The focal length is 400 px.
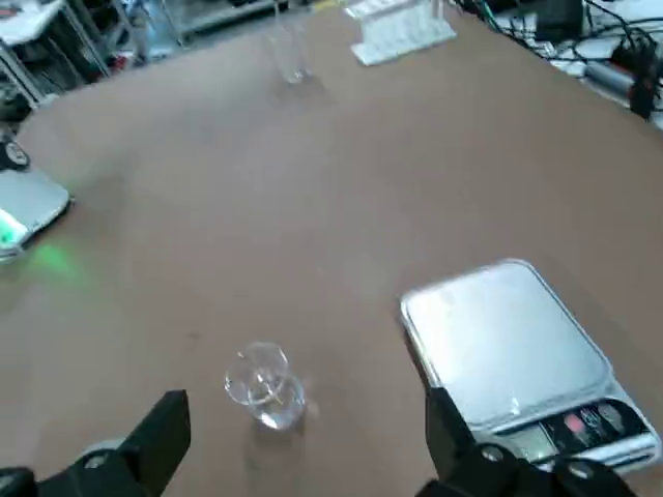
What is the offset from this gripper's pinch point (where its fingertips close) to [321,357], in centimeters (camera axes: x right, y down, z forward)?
(-0.4, 6.1, 27.6)

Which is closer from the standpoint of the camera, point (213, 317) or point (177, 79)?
point (213, 317)

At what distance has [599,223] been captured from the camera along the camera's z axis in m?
0.47

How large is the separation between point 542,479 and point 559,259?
416 millimetres

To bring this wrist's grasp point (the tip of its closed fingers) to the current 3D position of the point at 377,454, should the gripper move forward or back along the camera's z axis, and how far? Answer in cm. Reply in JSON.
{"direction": "forward", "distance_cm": 20.1}

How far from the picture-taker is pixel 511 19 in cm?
88.4

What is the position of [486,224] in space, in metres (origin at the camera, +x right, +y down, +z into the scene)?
(0.195, -0.033, 0.508)

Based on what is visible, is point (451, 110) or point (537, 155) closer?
point (537, 155)

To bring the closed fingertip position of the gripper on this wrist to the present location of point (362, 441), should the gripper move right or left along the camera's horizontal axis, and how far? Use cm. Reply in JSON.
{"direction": "right", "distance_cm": 3.5}

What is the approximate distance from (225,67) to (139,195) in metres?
0.51

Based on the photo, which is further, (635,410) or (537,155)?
(537,155)

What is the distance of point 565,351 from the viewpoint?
349 mm

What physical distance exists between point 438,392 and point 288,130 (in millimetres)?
698

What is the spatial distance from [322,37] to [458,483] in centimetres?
114.1

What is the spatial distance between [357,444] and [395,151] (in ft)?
1.47

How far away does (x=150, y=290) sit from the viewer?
552 mm

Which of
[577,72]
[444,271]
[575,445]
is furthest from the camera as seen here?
[577,72]

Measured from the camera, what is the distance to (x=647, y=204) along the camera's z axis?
47.7cm

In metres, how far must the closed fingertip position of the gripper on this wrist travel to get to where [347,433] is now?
0.25

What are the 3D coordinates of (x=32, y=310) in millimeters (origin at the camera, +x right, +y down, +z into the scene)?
(-434, 87, 574)

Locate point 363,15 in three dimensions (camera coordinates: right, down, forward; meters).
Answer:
(0.064, -0.501, 0.848)

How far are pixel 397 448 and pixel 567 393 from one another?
150 mm

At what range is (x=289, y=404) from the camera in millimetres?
378

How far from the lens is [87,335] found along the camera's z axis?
1.704ft

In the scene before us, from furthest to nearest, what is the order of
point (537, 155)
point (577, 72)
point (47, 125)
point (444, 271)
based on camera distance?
point (47, 125) → point (577, 72) → point (537, 155) → point (444, 271)

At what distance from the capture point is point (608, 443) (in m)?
0.31

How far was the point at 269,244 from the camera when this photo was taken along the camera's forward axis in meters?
0.56
